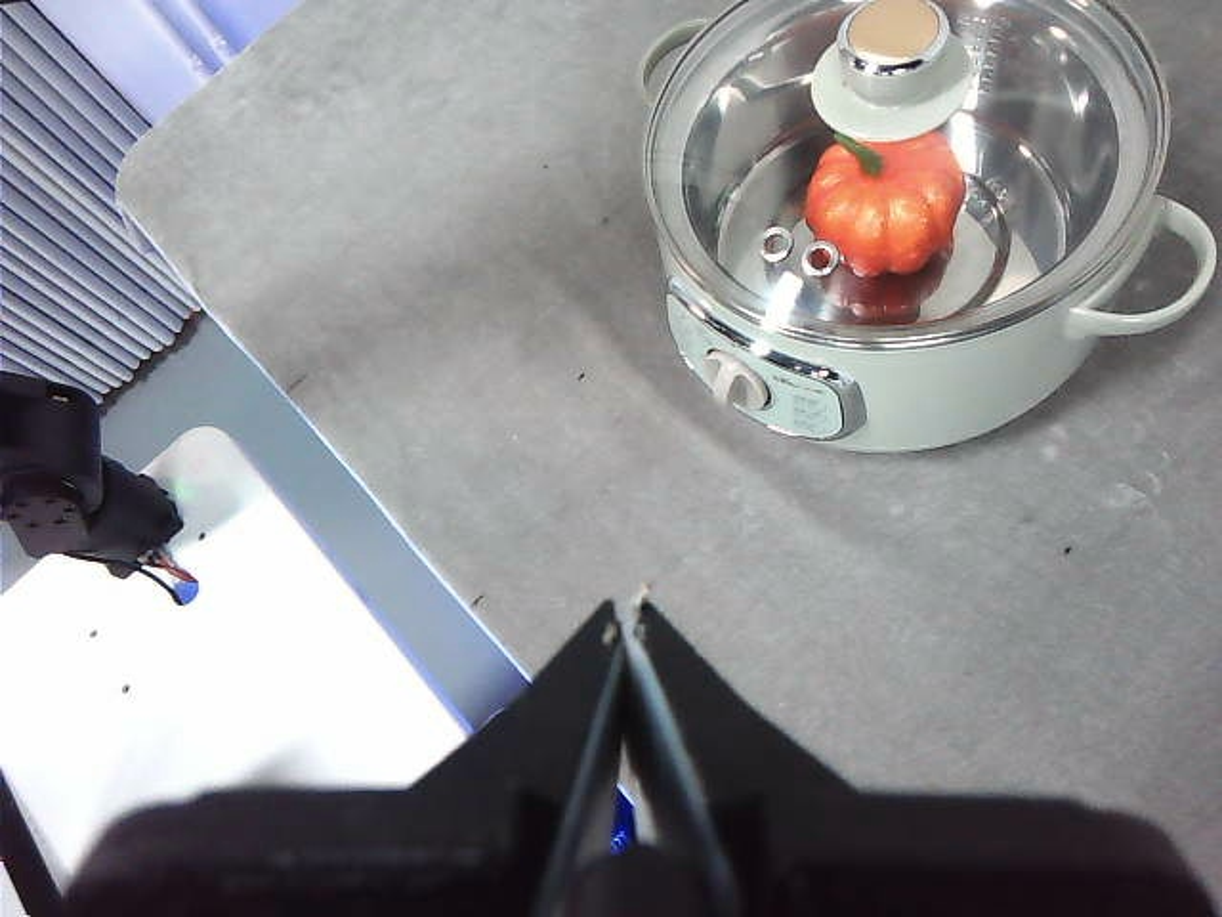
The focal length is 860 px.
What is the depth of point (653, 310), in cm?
57.1
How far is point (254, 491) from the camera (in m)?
0.581
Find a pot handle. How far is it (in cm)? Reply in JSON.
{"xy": [1089, 323], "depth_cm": 37.7}
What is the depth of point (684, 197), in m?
0.452
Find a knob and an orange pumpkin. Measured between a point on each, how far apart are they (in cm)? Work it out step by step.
Knob: at (736, 383), depth ≈ 43.2 cm
Orange pumpkin: at (884, 201), depth ≈ 43.9 cm
Offset across the image ≈ 12.0 cm
Depth offset = 43.9 - 43.2 = 0.7 cm
Straight-line distance = √(offset across the image² + depth offset²) = √(12.0² + 0.7²) = 12.0 cm
